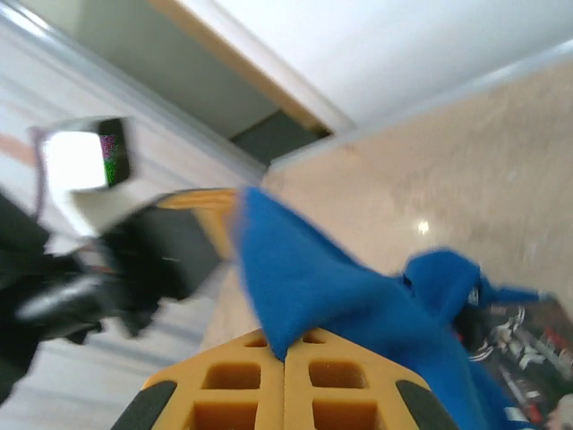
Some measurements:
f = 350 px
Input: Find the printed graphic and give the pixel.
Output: (528,345)
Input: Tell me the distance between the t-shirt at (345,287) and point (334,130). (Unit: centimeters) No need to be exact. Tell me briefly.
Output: Around 82 cm.
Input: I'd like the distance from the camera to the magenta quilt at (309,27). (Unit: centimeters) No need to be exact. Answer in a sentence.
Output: I can't spot any magenta quilt.
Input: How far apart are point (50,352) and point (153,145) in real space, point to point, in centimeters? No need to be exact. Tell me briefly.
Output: Close to 49 cm.
